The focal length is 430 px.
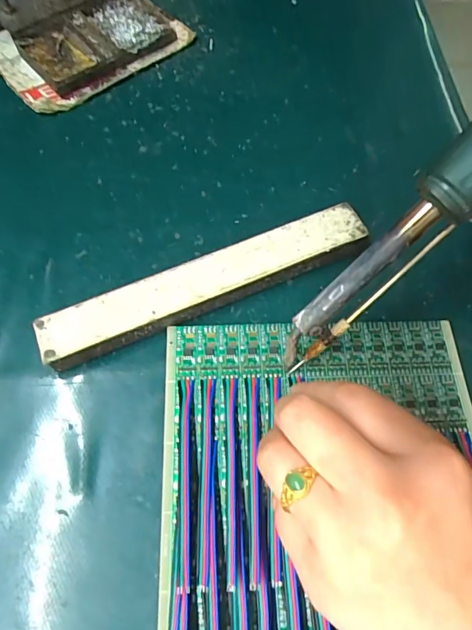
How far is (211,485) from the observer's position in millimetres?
213

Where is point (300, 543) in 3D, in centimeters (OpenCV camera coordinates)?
(2.3, 8.3, 15.5)

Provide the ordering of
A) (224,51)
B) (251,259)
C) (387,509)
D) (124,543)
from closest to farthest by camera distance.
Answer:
1. (387,509)
2. (124,543)
3. (251,259)
4. (224,51)

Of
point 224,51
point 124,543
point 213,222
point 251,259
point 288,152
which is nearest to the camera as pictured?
point 124,543

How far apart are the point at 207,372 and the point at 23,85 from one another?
27.3cm

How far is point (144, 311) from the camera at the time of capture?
0.236 meters

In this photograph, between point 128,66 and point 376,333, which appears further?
point 128,66

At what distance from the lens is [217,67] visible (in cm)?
35.0

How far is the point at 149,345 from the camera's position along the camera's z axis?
24.8 centimetres

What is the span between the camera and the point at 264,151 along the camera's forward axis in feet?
1.043

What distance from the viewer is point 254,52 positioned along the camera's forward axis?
0.365 metres

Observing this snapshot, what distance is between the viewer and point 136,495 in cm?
21.2

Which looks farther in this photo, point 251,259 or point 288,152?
point 288,152

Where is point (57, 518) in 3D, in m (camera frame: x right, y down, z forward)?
(-0.086, 0.098, 0.206)

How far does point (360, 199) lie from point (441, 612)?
0.235 metres

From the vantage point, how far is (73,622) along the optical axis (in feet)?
0.619

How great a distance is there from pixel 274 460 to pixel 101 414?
0.108m

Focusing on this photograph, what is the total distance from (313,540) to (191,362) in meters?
0.116

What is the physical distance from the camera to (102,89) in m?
0.333

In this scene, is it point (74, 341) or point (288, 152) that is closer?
point (74, 341)

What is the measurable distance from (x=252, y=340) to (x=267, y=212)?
0.096 metres

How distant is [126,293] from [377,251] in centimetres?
13.5

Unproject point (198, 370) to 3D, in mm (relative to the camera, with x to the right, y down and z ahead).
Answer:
(-21, 31, 237)
